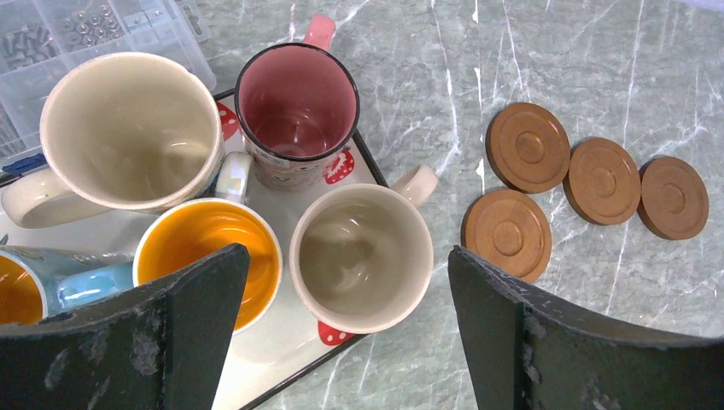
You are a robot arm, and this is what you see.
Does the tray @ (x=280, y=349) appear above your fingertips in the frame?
No.

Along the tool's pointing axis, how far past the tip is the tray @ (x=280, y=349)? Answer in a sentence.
Along the gripper's pointing direction, the tray @ (x=280, y=349) lies ahead of the fingertips by 3.0 cm.

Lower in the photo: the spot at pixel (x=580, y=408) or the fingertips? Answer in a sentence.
In the photo, the spot at pixel (x=580, y=408) appears lower than the fingertips.

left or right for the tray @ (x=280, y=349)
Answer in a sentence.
To line up with the tray @ (x=280, y=349), the gripper must shift left.

